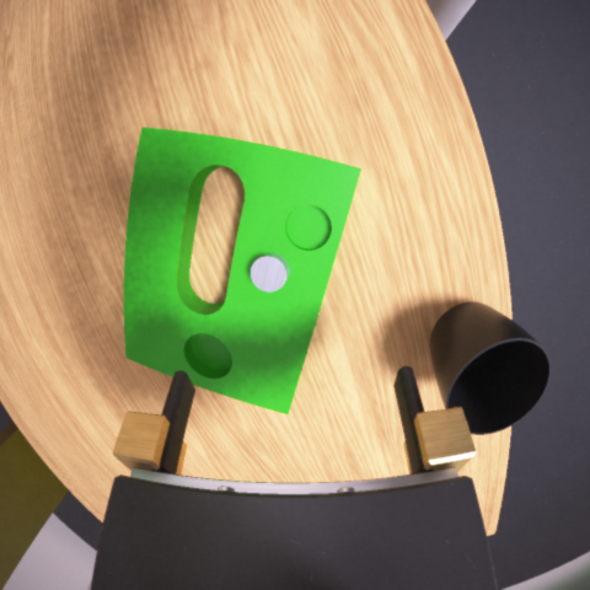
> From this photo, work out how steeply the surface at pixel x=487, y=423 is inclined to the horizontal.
89 degrees
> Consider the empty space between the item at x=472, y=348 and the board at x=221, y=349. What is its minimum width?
72 mm
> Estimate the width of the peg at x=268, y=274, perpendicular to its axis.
19 mm
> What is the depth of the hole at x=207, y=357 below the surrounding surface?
11 mm
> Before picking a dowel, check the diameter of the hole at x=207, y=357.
35 mm
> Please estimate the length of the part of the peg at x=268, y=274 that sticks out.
9 mm
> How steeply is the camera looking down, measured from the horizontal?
68 degrees
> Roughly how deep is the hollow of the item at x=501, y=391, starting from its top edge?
58 mm
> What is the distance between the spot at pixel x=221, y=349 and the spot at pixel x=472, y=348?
156 mm
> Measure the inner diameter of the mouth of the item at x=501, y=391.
61 mm
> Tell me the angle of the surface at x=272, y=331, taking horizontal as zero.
0 degrees
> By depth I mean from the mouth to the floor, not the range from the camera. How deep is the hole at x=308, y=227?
5 mm
